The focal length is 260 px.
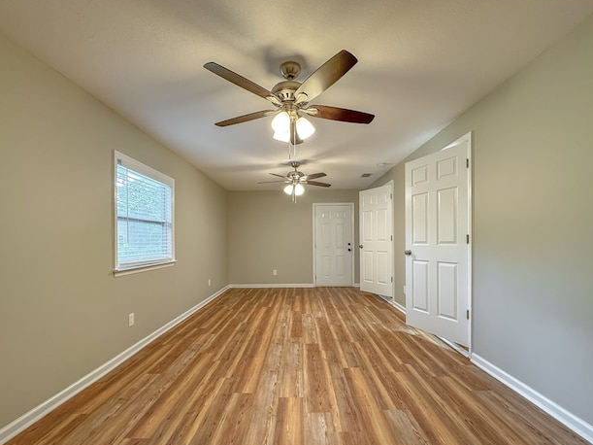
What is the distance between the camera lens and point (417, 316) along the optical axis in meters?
3.10

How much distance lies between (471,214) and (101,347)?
349 cm

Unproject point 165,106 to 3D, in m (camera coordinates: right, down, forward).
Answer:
(-1.14, -1.01, 2.24)

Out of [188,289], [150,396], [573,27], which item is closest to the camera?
[573,27]

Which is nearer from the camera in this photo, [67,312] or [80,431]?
[80,431]

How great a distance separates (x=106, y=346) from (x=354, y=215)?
5.14 metres

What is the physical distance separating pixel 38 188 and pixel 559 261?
337cm

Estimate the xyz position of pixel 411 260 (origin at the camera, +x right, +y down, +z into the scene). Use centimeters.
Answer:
(144, 48, 322)

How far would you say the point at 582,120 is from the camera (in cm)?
150

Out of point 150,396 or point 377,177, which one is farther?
point 377,177

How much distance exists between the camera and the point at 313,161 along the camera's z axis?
398 centimetres

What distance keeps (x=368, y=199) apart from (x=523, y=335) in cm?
360

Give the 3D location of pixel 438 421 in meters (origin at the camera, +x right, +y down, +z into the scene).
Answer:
(0.89, 1.24, 1.61)

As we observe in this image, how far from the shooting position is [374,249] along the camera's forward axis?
16.9 ft

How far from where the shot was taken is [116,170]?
2389 mm

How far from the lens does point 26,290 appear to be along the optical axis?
158cm

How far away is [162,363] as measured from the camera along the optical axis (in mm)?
2346

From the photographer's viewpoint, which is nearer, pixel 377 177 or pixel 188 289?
pixel 188 289

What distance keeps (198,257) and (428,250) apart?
137 inches

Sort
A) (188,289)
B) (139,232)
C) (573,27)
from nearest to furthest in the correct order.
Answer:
(573,27)
(139,232)
(188,289)

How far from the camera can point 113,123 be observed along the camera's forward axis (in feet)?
7.70

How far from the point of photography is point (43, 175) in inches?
67.2

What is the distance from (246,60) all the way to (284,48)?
28cm
